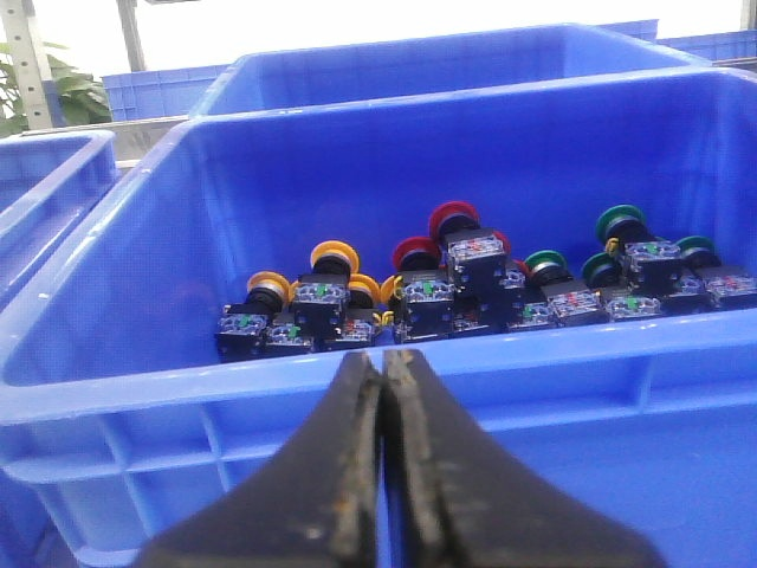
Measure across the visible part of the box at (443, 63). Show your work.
Physical size ~ 43.7 cm
Edge pixels: (210, 87), (652, 43)
Size in the image = sqrt((652 - 210)**2 + (87 - 43)**2) = 444 px
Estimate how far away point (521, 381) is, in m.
0.181
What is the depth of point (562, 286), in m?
0.436
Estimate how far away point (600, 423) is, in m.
0.188
